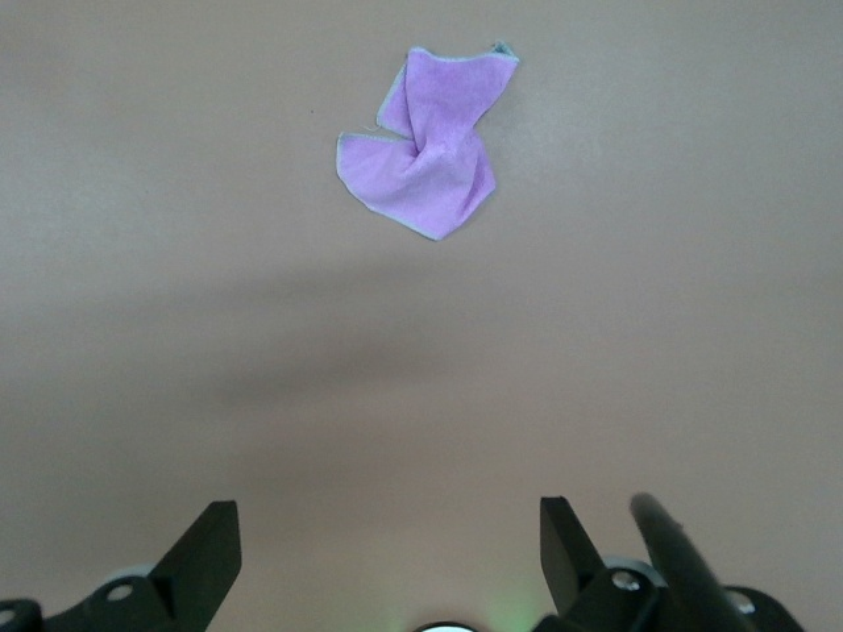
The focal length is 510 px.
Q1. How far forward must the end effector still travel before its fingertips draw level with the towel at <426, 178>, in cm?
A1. I'd say 40.8 centimeters.

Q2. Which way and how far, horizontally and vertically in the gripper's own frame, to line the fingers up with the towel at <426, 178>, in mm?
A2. The gripper should go 16 millimeters right and 165 millimeters up.

